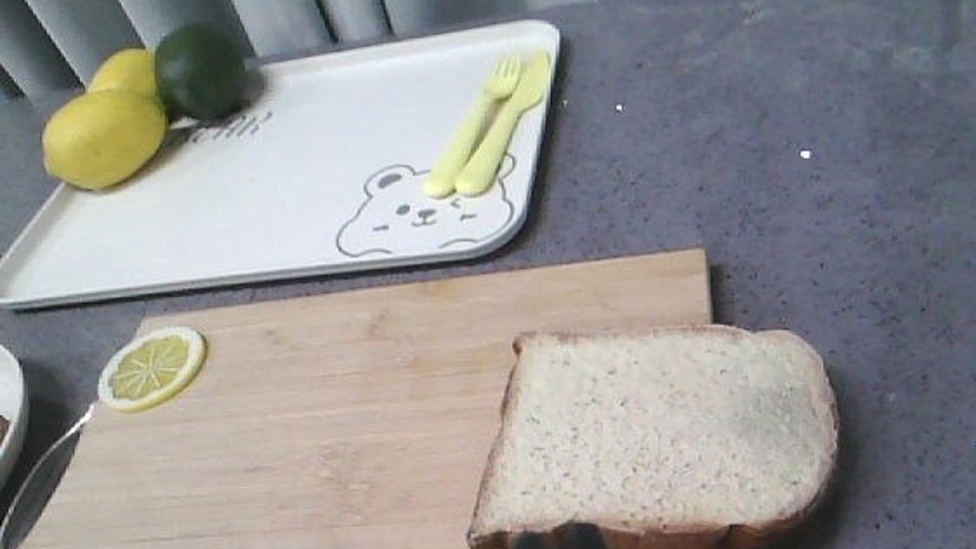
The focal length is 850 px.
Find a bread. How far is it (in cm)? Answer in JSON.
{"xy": [685, 440], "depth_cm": 33.5}
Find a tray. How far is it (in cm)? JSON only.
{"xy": [303, 185], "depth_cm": 59.0}
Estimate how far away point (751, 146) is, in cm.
51.0
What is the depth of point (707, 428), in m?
0.336
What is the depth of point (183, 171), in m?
0.638
